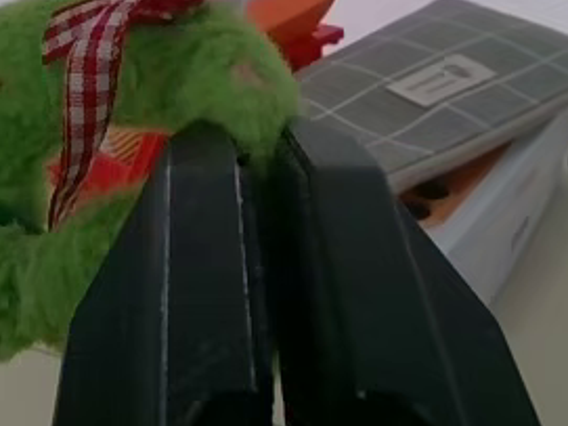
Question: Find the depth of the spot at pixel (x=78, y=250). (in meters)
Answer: 0.104

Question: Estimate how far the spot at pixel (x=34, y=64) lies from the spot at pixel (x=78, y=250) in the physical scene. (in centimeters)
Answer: 2.9

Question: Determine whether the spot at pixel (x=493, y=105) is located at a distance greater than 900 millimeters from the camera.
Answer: No

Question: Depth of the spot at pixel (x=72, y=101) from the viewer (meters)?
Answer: 0.106

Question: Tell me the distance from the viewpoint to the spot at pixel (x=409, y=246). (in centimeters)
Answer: 7.5

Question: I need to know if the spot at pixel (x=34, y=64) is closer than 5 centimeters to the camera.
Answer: No

